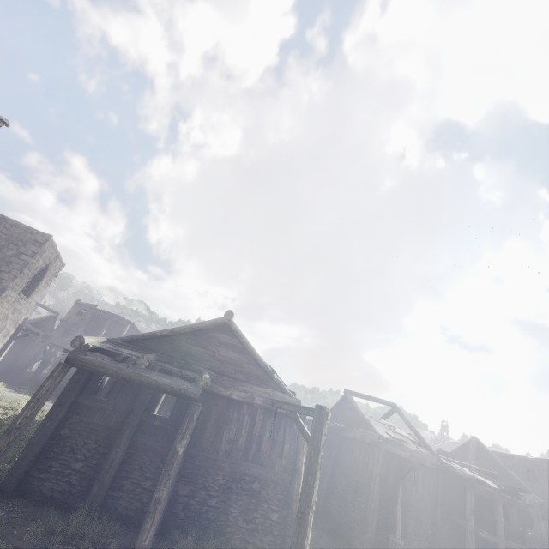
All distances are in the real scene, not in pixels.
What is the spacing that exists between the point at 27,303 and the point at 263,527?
24.6 meters

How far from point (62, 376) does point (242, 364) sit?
21.7ft

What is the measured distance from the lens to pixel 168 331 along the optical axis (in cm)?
1221

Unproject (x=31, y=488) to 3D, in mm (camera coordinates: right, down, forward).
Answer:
(-7967, 7011, 8992)

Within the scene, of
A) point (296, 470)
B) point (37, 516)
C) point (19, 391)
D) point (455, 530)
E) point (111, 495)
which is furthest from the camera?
point (19, 391)

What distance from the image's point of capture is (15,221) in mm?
20344

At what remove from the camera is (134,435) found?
33.8 ft

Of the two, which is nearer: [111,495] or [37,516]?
[37,516]

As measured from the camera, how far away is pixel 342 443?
21.7 metres

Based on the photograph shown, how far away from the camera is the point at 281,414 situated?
12.1m

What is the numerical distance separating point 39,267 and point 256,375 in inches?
809

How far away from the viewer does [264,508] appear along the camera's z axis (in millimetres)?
10516

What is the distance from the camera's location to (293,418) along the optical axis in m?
6.86

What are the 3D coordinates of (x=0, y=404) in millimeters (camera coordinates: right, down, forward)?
(-19719, 9350, 19750)

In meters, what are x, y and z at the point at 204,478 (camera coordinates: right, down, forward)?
(-2.65, 7.72, 10.40)

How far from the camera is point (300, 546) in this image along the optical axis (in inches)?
212

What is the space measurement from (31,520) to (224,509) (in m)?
5.84

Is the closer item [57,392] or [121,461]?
[121,461]

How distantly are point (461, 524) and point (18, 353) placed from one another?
44113mm

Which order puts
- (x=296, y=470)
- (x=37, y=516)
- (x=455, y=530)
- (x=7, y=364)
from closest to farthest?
(x=37, y=516) < (x=296, y=470) < (x=455, y=530) < (x=7, y=364)

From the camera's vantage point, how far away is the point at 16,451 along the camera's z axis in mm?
12562

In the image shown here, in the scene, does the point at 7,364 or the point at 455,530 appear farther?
the point at 7,364

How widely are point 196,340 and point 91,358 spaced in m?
4.22
